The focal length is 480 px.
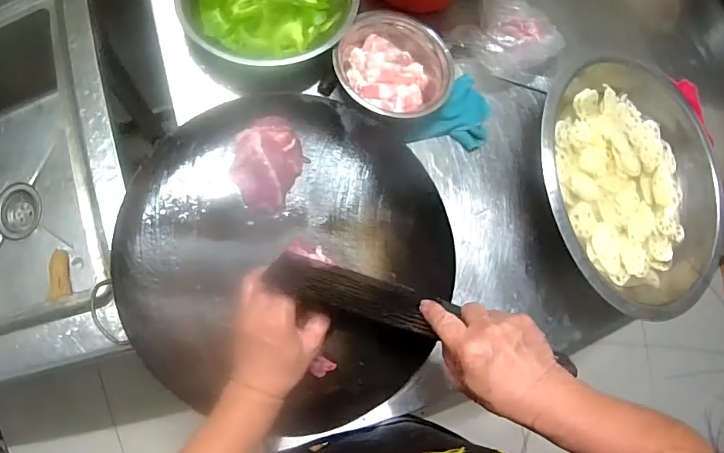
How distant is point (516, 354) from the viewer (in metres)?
0.360

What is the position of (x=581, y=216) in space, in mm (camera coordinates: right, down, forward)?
(298, -14, 592)

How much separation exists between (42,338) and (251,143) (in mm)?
345

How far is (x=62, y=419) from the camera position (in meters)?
1.077

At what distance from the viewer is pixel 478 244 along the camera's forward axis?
590 mm

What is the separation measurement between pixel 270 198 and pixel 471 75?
0.336 metres

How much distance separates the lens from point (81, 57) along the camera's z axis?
1.729 feet

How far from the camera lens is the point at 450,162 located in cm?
60.2

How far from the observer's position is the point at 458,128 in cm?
59.6

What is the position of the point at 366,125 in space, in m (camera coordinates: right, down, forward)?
(0.007, -0.115, 0.539)

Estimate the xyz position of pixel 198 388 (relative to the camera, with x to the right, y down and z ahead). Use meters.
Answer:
(-0.165, 0.170, 0.452)

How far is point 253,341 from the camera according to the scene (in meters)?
0.409

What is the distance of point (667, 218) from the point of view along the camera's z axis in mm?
618

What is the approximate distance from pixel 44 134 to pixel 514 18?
2.755ft

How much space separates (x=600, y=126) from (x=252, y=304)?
1.760ft

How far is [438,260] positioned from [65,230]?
25.28 inches

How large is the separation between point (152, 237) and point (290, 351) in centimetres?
20.0

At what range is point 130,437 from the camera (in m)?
1.136
